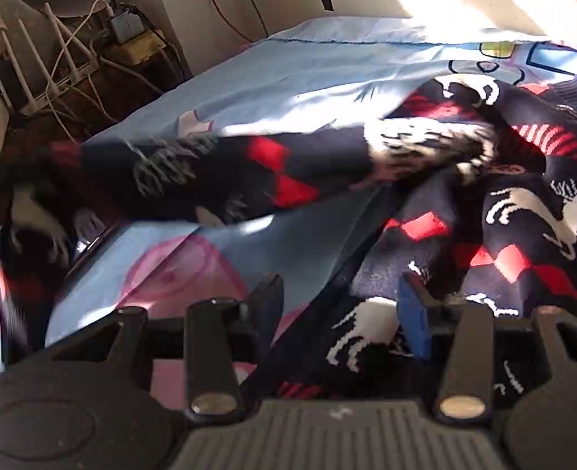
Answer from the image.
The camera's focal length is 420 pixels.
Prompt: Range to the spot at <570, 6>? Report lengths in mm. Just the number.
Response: 304

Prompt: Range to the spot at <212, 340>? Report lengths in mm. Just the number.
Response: 81

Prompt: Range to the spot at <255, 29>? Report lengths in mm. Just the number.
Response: 669

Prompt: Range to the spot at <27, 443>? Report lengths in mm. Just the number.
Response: 46

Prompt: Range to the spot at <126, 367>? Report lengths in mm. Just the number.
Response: 70

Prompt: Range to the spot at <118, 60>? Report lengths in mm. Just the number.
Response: 609

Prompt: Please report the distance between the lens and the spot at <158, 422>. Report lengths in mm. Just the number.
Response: 56

